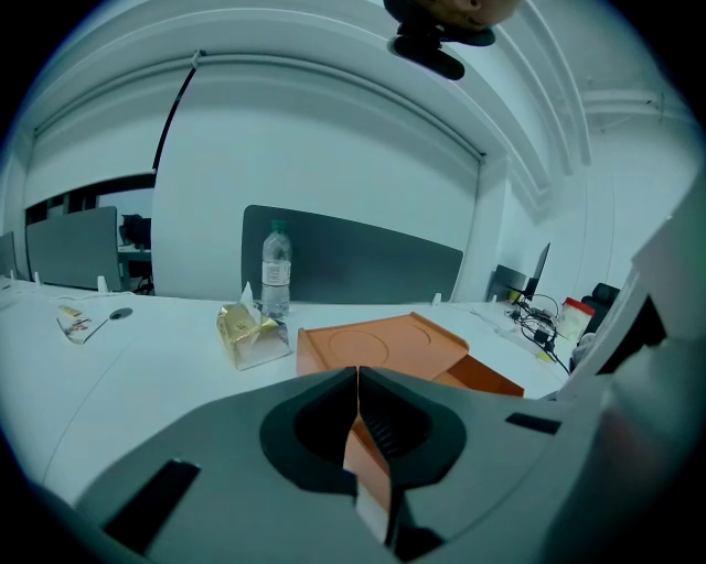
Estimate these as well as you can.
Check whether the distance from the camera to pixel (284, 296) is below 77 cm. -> yes
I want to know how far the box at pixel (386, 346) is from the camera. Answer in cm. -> approximately 23.5 cm
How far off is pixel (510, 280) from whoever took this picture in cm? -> approximately 98.4 cm
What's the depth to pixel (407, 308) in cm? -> approximately 58.8 cm
